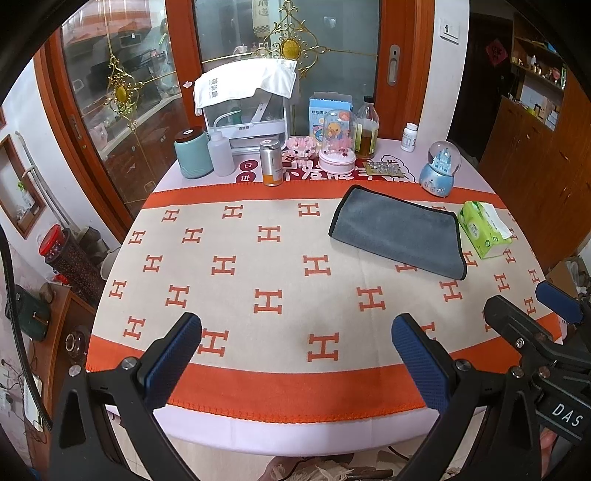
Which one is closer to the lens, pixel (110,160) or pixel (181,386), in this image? pixel (181,386)
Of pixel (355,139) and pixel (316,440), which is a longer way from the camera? pixel (355,139)
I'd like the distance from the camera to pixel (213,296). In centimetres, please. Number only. 38
